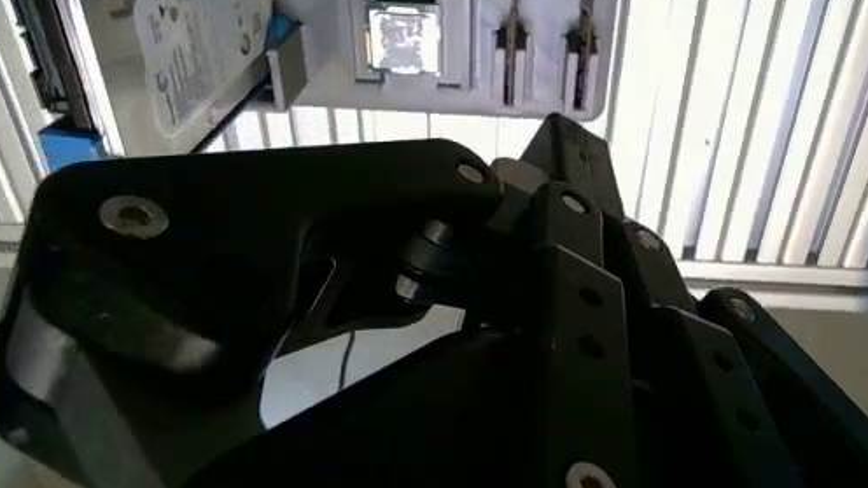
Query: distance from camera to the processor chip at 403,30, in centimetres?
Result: 34.2 centimetres.
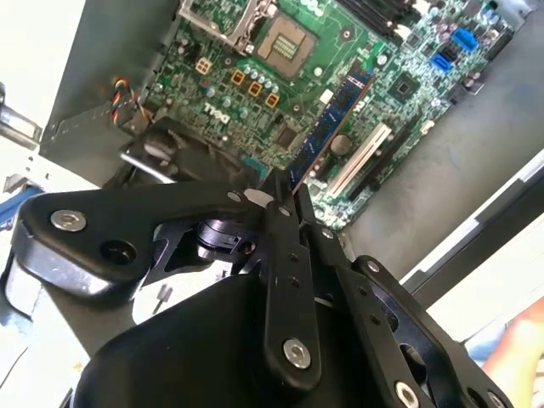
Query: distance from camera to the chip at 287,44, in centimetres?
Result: 29.3 centimetres.
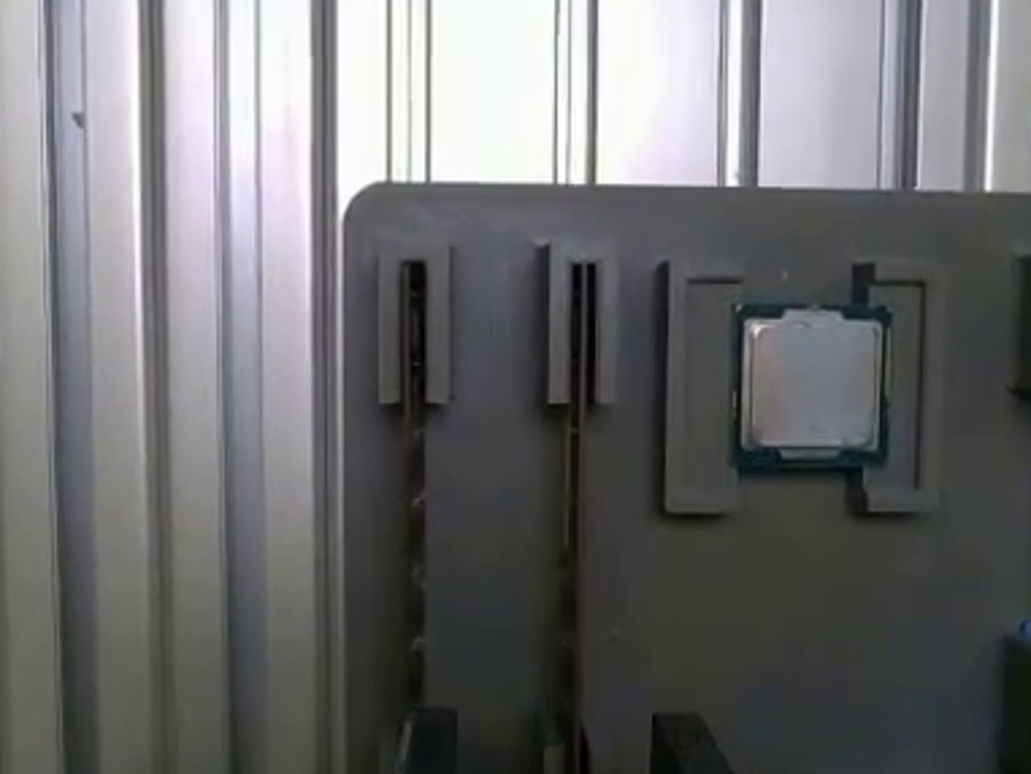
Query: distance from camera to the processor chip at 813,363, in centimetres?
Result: 23.9 centimetres.
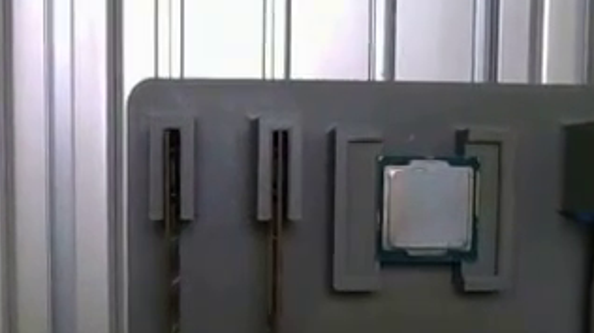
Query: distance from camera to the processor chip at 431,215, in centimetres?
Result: 26.0 centimetres.
